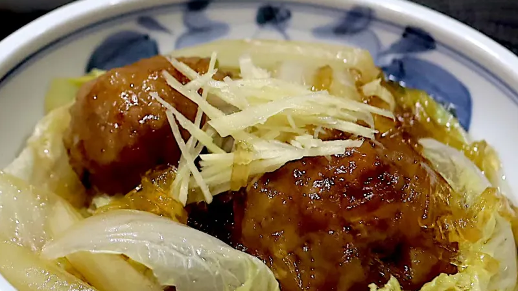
does the steamed cabbage near (205,286) sit further than 5 inches away from the lens
yes
Looking at this photo, what's the depth of the shredded ginger topping?
about 11.0 inches
Quick one: depth of the spot at (304,247)?
about 10.3 inches
